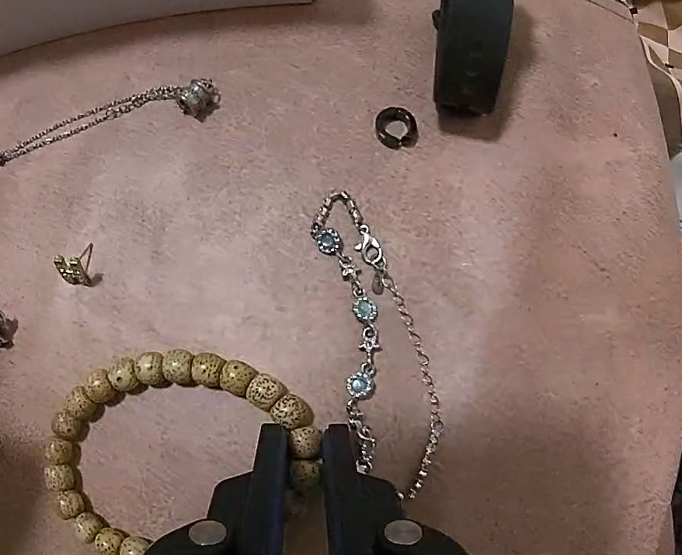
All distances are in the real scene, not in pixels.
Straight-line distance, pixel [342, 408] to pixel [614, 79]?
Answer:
Roughly 16.4 cm
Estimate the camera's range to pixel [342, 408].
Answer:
Roughly 12.7 cm
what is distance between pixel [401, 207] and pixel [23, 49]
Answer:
Roughly 17.7 cm
